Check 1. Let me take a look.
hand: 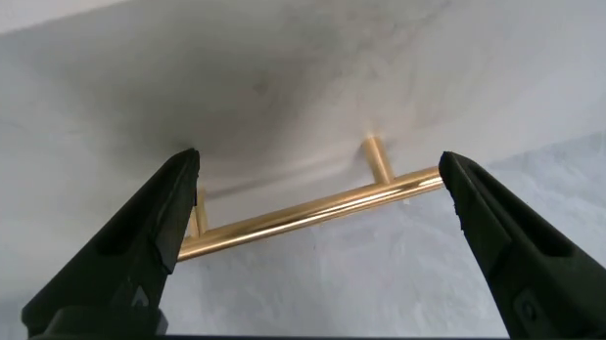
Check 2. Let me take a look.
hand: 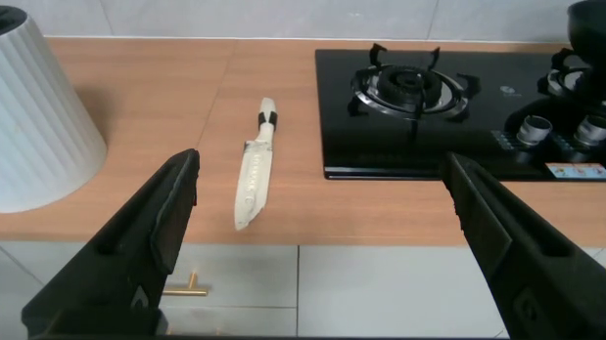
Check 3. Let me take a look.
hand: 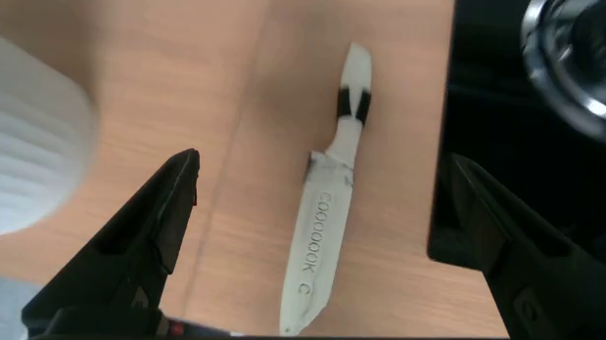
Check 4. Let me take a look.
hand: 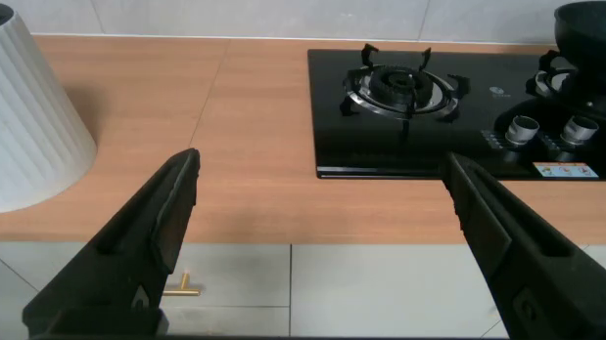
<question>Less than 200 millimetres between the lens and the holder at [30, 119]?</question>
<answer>no</answer>
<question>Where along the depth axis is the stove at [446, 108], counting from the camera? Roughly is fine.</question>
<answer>551 millimetres, roughly.</answer>
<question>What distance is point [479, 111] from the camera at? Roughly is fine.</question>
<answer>That's 551 millimetres.</answer>
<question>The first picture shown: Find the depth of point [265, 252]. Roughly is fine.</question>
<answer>It's roughly 617 millimetres from the lens.</answer>
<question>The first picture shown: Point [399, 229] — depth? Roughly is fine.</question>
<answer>Its depth is about 601 millimetres.</answer>
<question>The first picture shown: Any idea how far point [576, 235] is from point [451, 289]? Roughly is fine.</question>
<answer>Roughly 240 millimetres.</answer>
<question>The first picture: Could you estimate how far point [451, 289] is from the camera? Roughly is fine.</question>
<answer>548 millimetres.</answer>
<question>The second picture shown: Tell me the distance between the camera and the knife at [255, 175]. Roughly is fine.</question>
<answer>Its depth is about 409 millimetres.</answer>
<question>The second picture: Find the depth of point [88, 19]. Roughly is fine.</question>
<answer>Depth: 747 millimetres.</answer>
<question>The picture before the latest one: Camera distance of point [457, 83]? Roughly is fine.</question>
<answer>Roughly 329 millimetres.</answer>
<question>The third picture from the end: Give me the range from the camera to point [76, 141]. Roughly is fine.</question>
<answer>396 millimetres from the camera.</answer>
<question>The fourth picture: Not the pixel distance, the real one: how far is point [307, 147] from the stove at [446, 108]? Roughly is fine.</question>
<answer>Around 264 millimetres, point to point.</answer>
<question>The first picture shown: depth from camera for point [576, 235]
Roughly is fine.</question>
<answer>About 557 millimetres.</answer>
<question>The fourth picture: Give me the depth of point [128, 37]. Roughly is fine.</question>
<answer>760 millimetres, roughly.</answer>
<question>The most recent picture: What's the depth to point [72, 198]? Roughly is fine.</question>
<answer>It's 388 millimetres away.</answer>
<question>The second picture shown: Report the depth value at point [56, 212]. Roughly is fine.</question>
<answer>It's about 377 millimetres away.</answer>
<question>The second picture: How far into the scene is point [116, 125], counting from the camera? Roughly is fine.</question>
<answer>Its depth is about 507 millimetres.</answer>
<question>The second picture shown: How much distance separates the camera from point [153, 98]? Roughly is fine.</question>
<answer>It's roughly 567 millimetres from the lens.</answer>
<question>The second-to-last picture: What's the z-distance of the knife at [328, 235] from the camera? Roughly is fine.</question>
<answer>Roughly 273 millimetres.</answer>
